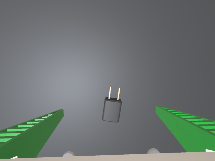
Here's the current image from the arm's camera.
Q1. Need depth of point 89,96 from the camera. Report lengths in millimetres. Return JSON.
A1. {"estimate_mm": 183}

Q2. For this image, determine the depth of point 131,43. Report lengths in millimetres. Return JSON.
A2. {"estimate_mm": 173}

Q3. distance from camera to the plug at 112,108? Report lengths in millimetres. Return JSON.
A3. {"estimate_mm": 168}

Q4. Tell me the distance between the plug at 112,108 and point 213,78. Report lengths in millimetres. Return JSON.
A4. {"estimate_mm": 156}

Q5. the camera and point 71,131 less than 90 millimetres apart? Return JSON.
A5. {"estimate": false}

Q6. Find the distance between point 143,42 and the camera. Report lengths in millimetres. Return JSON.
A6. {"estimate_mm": 173}

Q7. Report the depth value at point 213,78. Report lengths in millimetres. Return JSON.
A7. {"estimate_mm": 179}

